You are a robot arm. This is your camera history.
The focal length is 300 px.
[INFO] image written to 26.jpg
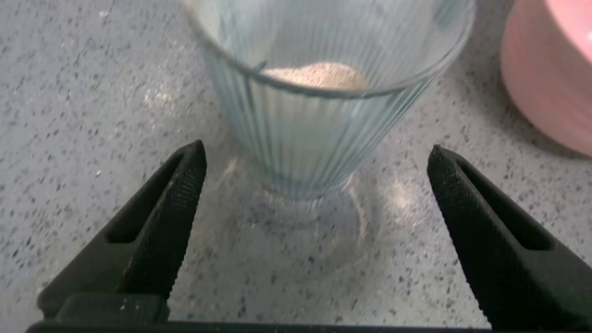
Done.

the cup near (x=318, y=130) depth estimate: 90 millimetres
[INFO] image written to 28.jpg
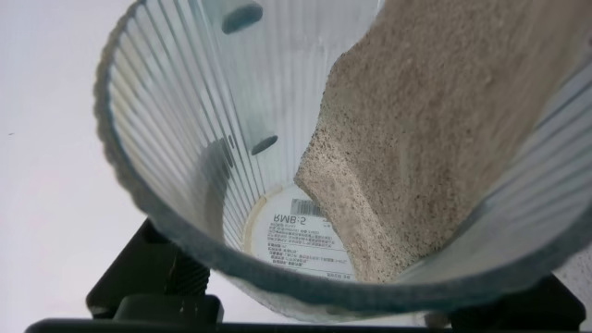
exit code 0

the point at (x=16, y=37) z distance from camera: 350 millimetres
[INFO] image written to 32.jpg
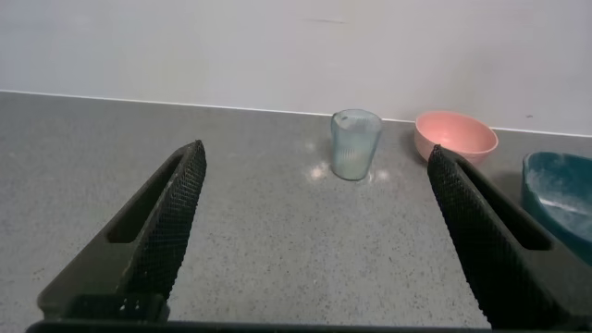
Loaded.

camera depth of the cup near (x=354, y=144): 513 millimetres
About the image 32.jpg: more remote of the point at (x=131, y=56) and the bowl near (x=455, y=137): The point at (x=131, y=56)
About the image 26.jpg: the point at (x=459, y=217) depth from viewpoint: 100 millimetres
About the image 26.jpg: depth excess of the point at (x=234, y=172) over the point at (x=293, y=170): 52 millimetres
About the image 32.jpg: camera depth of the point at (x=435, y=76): 659 millimetres
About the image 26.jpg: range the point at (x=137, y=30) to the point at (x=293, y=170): 177 millimetres
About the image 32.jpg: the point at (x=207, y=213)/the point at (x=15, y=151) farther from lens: The point at (x=15, y=151)
